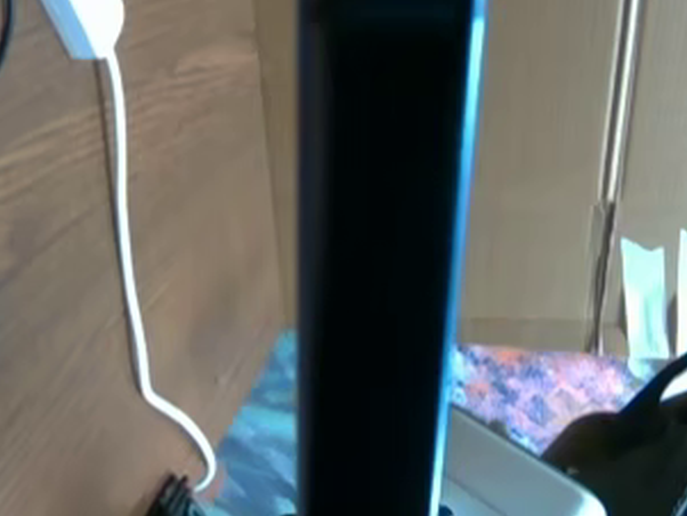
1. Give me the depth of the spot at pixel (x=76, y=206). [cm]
54.9 cm
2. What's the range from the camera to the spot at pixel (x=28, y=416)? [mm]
499 mm
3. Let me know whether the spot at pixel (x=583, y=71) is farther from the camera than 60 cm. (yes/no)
yes
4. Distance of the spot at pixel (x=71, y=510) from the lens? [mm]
552 mm
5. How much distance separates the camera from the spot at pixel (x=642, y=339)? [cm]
100.5 cm
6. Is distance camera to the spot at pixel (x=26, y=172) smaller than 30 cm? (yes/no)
no
